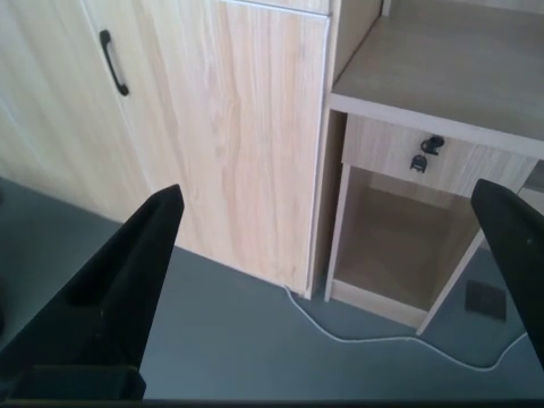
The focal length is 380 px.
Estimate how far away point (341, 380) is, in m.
0.922
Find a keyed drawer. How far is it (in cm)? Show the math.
Location: (383, 145)
Endpoints: (346, 140), (523, 182)
Size in pixels = sqrt((523 - 346)**2 + (182 - 140)**2) = 182 px
Real size ~ 27.3 cm
Depth = focal length * real size / size in pixels = 380 * 27.3 / 182 = 57.0 cm
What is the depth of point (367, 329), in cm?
99.7
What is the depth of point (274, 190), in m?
0.750
